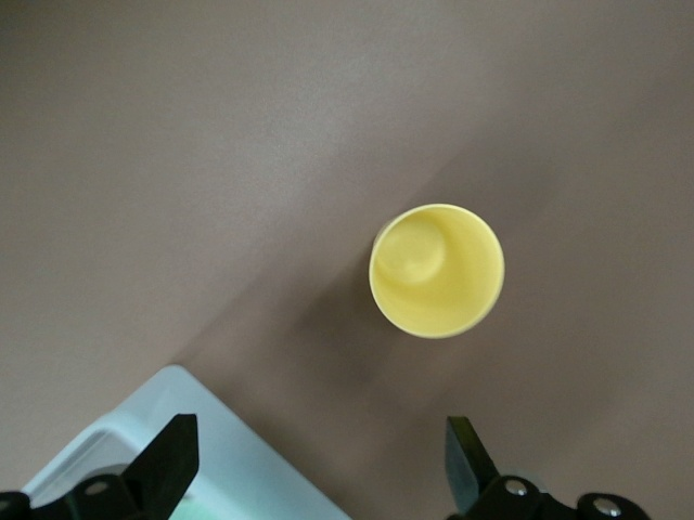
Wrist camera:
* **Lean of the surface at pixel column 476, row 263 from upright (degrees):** 2
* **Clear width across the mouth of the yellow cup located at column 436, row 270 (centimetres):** 7.1
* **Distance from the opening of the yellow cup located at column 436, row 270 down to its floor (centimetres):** 8.4
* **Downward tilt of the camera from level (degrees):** 80
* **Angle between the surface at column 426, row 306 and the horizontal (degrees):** 85
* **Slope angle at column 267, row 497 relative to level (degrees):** 83
